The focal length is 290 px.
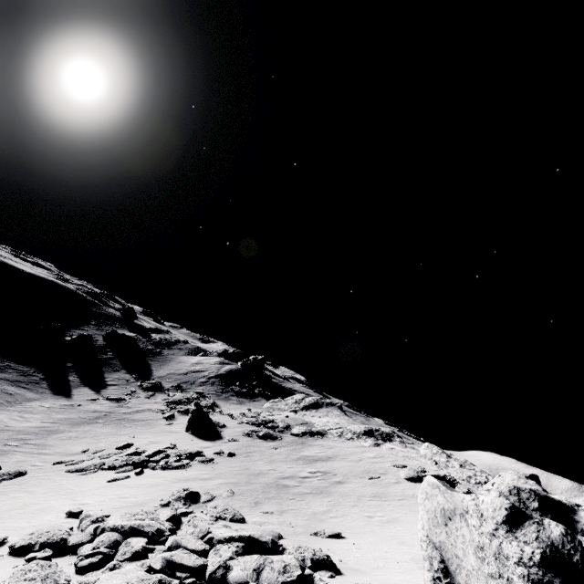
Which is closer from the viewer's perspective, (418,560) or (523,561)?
(523,561)

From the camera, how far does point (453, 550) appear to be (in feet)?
16.0

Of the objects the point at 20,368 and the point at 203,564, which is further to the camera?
the point at 20,368

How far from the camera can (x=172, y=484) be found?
13562mm

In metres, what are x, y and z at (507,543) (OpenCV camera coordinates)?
(3.08, 3.59, 4.17)

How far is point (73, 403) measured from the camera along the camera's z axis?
2875 centimetres

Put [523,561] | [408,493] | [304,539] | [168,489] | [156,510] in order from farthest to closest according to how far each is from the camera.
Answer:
[408,493], [168,489], [156,510], [304,539], [523,561]

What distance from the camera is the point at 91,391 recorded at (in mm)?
32531

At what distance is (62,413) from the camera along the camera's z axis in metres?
26.3

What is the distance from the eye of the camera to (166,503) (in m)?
11.1

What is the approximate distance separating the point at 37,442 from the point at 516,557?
26.4 metres

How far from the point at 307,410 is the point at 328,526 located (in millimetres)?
25647

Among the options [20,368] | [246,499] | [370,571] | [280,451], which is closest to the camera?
[370,571]

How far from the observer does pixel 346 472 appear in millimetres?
17250

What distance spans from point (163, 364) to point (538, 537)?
47.9m

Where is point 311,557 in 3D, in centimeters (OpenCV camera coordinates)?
(48, 656, 720)

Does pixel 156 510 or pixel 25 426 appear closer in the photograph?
pixel 156 510

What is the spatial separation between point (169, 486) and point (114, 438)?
1237cm

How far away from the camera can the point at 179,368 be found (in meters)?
44.0

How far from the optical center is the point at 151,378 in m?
39.5

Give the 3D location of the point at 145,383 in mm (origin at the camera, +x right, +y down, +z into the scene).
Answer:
(-18542, 11610, 36969)

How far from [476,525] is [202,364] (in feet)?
150

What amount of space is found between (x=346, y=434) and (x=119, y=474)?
18.1 meters
